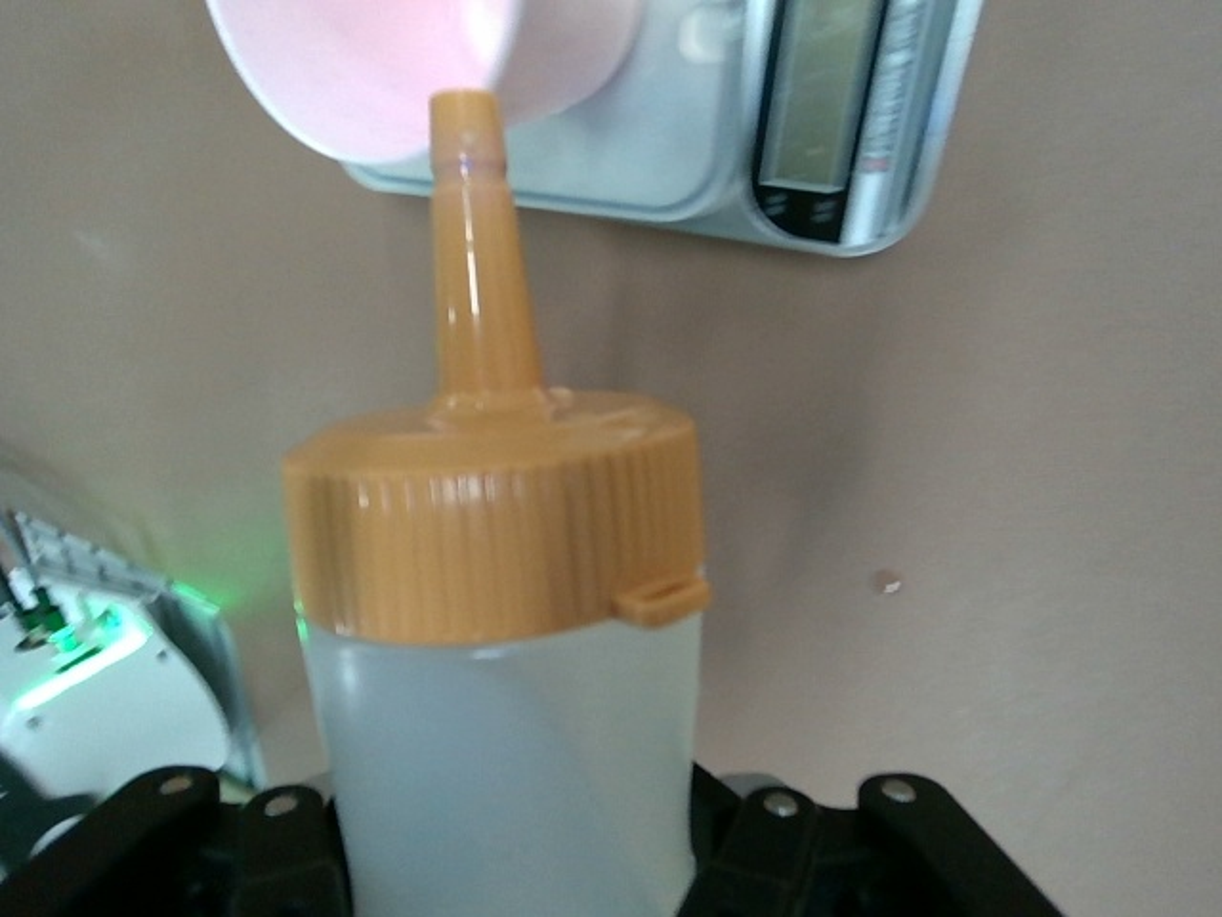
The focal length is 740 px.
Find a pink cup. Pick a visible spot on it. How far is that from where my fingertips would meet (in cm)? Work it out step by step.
Where the fingertips would meet: pixel (567, 730), depth: about 16.4 cm
Pink cup: pixel (346, 71), depth: about 15.7 cm
Forward = object depth - fingertip depth = 15.7 - 16.4 = -0.7 cm
Right of the fingertips: about -4.7 cm
Down from the fingertips: about -14.3 cm
Total distance = sqrt(forward^2 + right^2 + down^2) = sqrt((-0.7)^2 + (-4.7)^2 + (-14.3)^2) = 15.1 cm
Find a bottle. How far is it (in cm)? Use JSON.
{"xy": [499, 539], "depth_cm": 9.1}
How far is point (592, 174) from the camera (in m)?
0.226
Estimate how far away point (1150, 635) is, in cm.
24.6
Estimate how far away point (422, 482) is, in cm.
8.7
